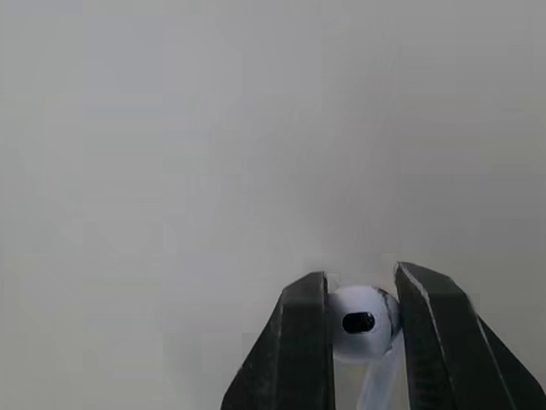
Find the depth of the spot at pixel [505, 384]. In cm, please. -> 6.1
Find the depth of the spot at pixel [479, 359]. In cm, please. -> 6.4
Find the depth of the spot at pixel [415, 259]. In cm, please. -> 9.7
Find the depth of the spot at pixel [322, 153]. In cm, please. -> 10.4
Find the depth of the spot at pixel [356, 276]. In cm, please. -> 9.9
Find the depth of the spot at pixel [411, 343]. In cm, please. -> 7.9
